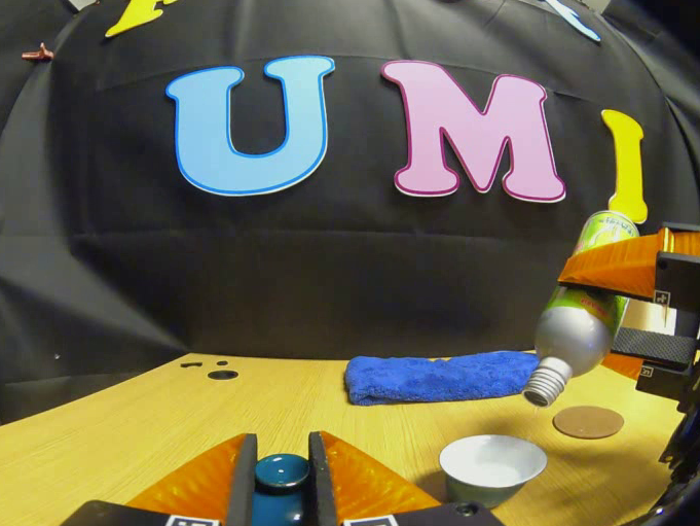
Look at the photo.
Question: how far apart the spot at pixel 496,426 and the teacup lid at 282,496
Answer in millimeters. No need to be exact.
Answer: My estimate is 335 mm.

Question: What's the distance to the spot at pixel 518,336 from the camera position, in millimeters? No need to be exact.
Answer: Maybe 626 mm.

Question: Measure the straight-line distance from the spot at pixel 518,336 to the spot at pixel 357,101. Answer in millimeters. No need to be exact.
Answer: It's about 624 mm.

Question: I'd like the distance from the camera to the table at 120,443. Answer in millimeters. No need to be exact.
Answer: That's 228 mm.

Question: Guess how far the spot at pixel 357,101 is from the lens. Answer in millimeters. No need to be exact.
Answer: I'd say 554 mm.

